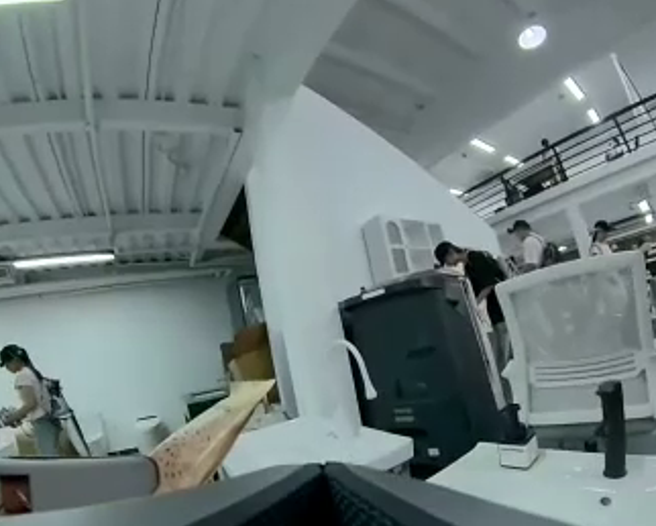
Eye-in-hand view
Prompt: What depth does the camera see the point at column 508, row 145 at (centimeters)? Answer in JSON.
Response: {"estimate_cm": 545}

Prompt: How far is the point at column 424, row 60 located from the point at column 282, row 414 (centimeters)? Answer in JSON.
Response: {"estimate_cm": 579}

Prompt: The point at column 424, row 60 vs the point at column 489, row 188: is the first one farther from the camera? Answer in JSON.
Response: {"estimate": false}

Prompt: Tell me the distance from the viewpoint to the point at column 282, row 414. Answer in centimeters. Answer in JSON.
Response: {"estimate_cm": 148}

